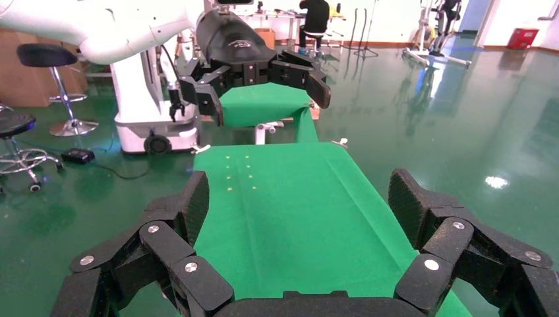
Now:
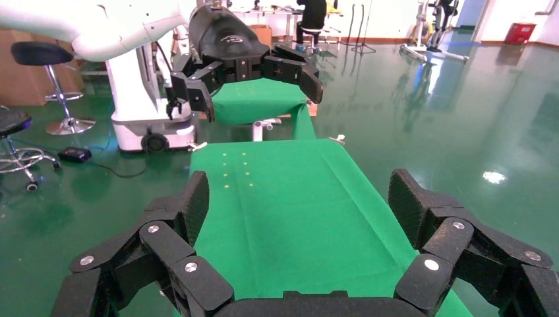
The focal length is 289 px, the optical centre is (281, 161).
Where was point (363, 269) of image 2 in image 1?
[365, 273]
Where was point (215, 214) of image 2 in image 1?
[217, 216]
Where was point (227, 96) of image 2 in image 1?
[230, 99]
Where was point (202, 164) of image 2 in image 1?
[205, 167]
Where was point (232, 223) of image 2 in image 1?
[235, 225]
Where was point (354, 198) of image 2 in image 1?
[356, 201]
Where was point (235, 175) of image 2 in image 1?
[238, 178]
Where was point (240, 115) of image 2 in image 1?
[243, 118]
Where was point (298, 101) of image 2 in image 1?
[301, 104]
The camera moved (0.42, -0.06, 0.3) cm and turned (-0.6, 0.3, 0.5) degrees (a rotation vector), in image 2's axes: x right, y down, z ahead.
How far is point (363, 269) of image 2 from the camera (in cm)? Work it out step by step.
Same point in image 1: (365, 273)
Lens distortion: small
Corrected for the turn = (365, 273) rotated by (0.6, -0.3, -0.5) degrees = (364, 269)
Disparity in x = 364 - 363 = 1 px, too small to triangulate
Estimated depth ~ 63.8 cm
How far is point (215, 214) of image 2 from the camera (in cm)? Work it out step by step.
Same point in image 1: (217, 216)
Lens distortion: small
Corrected for the turn = (217, 216) rotated by (0.6, -0.3, -0.5) degrees = (216, 213)
Disparity in x = 216 - 215 = 1 px, too small to triangulate
Estimated depth ~ 77.9 cm
